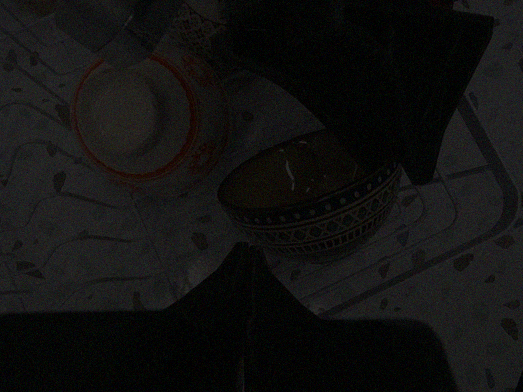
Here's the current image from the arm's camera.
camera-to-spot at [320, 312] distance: 27 centimetres.
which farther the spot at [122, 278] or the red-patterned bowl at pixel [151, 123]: The spot at [122, 278].
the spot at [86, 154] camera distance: 20 centimetres.
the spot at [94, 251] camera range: 27 centimetres.
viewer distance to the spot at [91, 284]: 27 centimetres.
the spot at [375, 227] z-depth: 17 centimetres.
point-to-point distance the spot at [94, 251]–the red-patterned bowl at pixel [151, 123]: 15 centimetres.
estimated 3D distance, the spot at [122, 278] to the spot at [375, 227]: 21 centimetres.
